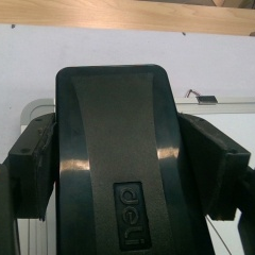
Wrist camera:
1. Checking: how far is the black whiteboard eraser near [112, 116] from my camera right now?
about 8.2 centimetres
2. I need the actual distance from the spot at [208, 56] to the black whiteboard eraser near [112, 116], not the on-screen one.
about 23.5 centimetres
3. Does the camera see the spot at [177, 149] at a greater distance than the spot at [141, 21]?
no
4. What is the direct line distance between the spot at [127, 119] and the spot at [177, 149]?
about 2.0 centimetres
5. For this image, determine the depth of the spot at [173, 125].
about 8.5 centimetres
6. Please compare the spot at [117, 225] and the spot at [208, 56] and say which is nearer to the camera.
the spot at [117, 225]
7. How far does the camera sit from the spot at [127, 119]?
about 8.2 centimetres
